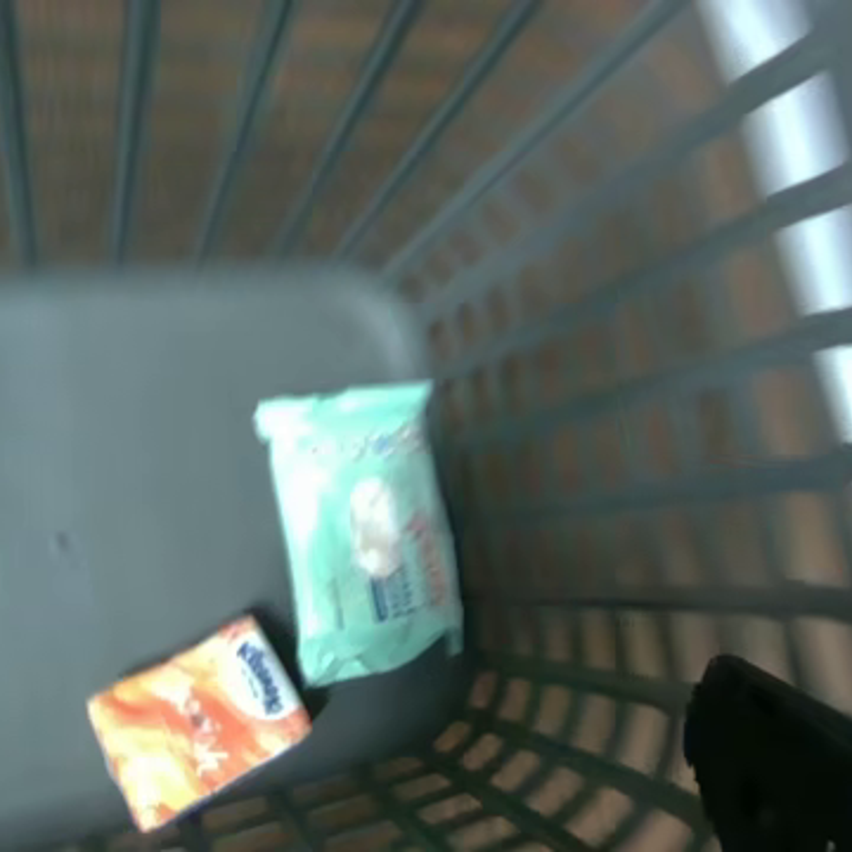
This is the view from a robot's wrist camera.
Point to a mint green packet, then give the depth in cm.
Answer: [360, 533], 34.0 cm
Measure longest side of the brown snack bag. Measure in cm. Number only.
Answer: Not visible
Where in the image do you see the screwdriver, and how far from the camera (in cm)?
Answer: Screwdriver not visible
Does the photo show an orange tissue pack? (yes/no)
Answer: Yes
